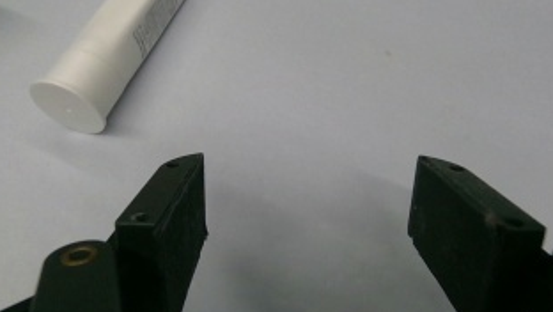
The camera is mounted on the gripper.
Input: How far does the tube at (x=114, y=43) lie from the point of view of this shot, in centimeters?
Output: 14.0 cm
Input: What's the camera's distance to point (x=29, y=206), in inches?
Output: 5.1 in
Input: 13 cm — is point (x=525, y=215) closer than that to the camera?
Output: Yes
